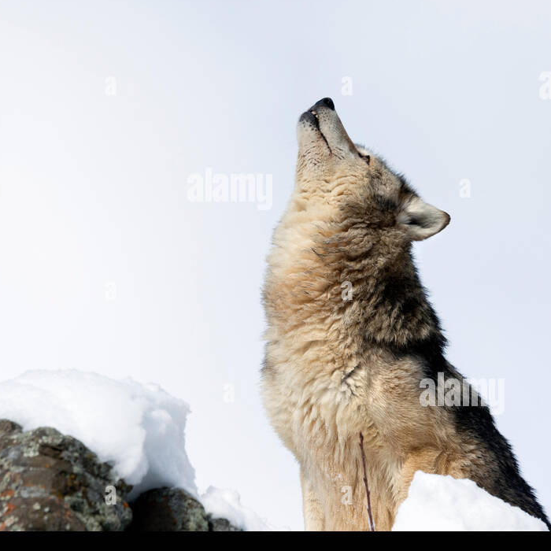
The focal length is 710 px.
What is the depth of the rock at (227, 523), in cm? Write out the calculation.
Opposite edges: (208, 528), (243, 528)
True size ~ 21.7 cm
Size in the image = 243 - 208 = 35 px
Depth = focal length * true size / size in the image = 710 * 21.7 / 35 = 440.2 cm
